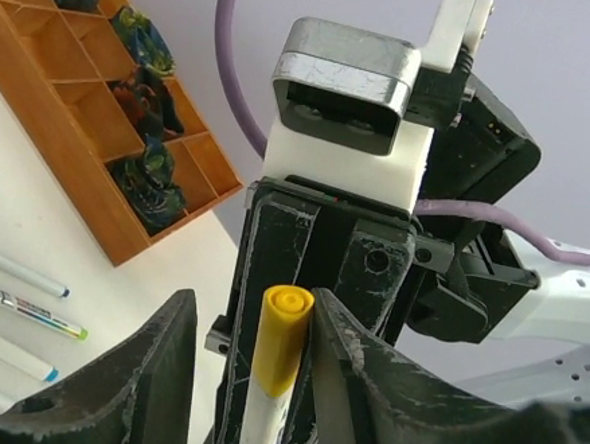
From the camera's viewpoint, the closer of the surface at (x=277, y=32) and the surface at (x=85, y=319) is the surface at (x=85, y=319).
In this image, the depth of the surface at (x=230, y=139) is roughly 731 mm.
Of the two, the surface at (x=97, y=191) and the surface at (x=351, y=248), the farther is the surface at (x=97, y=191).
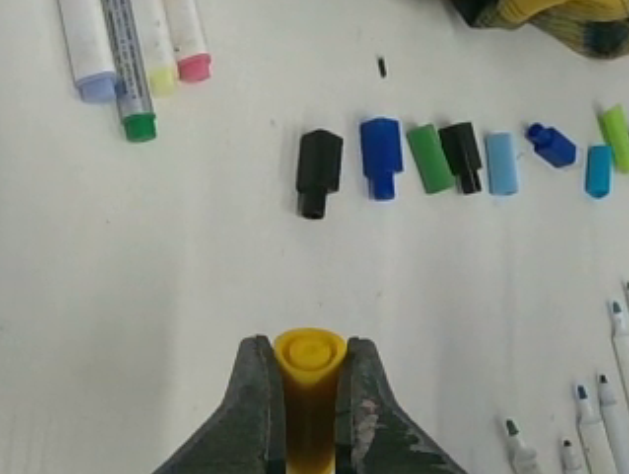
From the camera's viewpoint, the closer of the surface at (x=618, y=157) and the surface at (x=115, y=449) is the surface at (x=115, y=449).
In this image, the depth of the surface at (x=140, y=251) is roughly 250 mm.
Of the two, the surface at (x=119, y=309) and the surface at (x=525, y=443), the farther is the surface at (x=525, y=443).
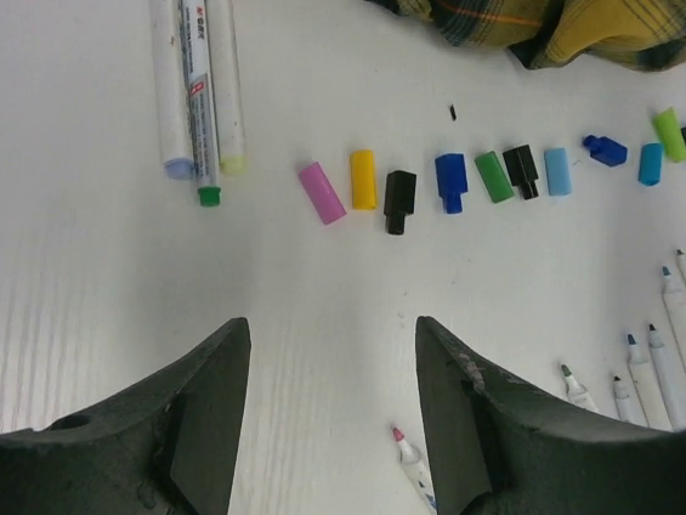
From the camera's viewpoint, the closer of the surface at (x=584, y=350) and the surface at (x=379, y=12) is the surface at (x=379, y=12).
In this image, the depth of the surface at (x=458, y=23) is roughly 259 mm.
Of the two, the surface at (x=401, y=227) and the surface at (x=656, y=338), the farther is the surface at (x=656, y=338).
